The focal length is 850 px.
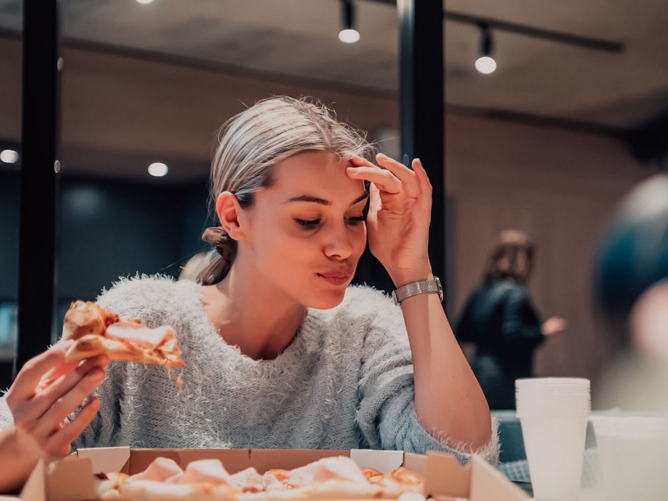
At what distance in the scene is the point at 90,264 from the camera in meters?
5.81

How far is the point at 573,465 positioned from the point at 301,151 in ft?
2.06

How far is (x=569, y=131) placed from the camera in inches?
287

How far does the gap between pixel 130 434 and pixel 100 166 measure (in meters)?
4.73

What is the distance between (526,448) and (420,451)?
0.24 m

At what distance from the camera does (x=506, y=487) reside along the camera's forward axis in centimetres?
70

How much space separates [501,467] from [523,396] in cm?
72

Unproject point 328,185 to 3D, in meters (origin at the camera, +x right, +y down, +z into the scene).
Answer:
(-0.01, -0.10, 1.33)

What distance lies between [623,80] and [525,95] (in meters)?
0.71

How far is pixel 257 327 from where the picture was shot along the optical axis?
1.46 metres

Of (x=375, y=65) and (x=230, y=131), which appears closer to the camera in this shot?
(x=230, y=131)

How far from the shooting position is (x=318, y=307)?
1.34 m

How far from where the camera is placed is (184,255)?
6.07 m

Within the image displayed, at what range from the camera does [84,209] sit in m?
5.83

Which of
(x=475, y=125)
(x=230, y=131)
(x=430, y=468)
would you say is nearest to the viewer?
(x=430, y=468)

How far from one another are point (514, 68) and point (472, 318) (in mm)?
2265

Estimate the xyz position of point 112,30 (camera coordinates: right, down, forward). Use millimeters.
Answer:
(-1374, -1361, 5232)

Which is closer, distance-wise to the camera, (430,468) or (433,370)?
(430,468)

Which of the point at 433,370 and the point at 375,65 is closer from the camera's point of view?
the point at 433,370

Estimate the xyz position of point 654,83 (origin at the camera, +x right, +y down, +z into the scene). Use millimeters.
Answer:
(2352, -1226, 6330)

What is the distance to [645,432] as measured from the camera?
3.14 feet

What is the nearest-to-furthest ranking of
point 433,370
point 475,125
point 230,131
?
point 433,370
point 230,131
point 475,125

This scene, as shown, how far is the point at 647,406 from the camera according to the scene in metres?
6.00
